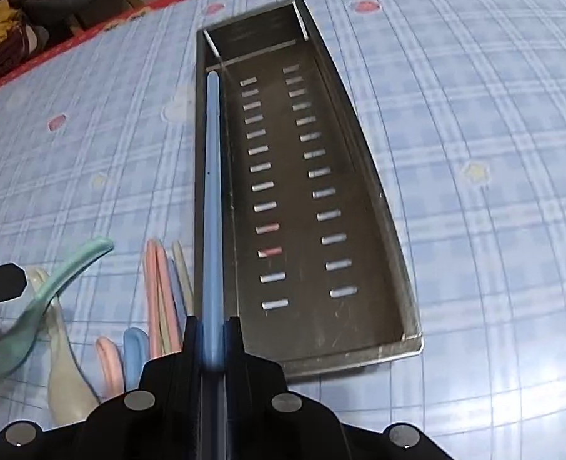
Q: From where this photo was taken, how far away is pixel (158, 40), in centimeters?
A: 39.0 cm.
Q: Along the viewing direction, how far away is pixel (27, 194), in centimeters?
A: 31.9 cm.
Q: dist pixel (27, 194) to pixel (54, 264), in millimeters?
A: 112 mm.
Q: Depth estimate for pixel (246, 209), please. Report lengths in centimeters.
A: 24.0 cm.
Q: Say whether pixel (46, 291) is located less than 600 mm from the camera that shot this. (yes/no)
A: Yes.
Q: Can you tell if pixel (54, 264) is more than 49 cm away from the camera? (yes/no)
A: No.
